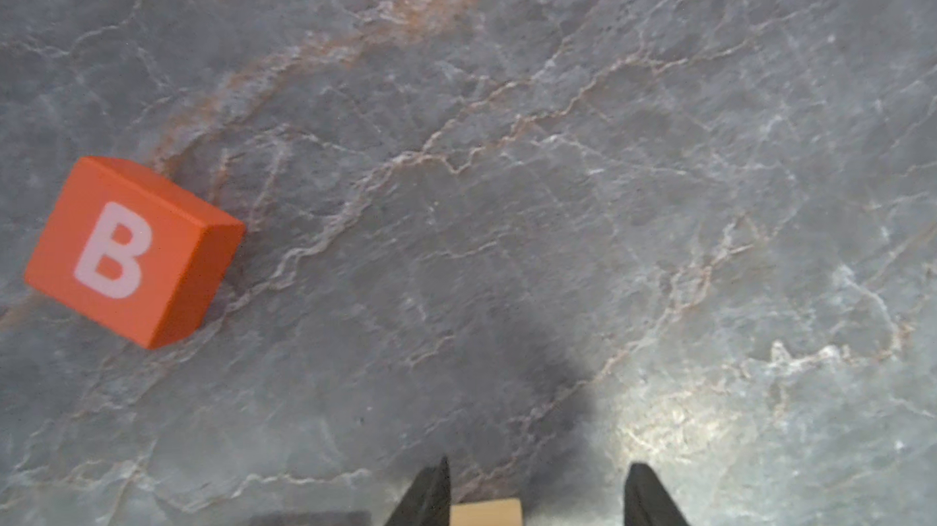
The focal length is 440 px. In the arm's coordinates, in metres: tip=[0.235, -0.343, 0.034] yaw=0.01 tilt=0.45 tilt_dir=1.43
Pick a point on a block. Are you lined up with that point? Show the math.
Block: pixel (134, 248)
Going straight down, the gripper lands at: (517, 451)
Offset right in the picture ≈ -0.082 m
Offset up in the picture ≈ 0.050 m
Picture right, in the arm's axes = (cos(yaw), sin(yaw)) = (cos(0.01), sin(0.01)) = (1.000, 0.010)
Picture up, in the arm's axes = (-sin(yaw), cos(yaw)) = (-0.010, 1.000)
Move = offset right · picture right + offset up · picture up = -0.082 · (1.000, 0.010) + 0.050 · (-0.010, 1.000) = (-0.083, 0.049) m
Goal = tip + move = (0.235, -0.343) + (-0.083, 0.049) = (0.152, -0.294) m
Length of the move = √((-0.083)² + 0.049²) = 0.096 m
Lined up (within 0.02 m)? 0.096 ≥ 0.02, so no
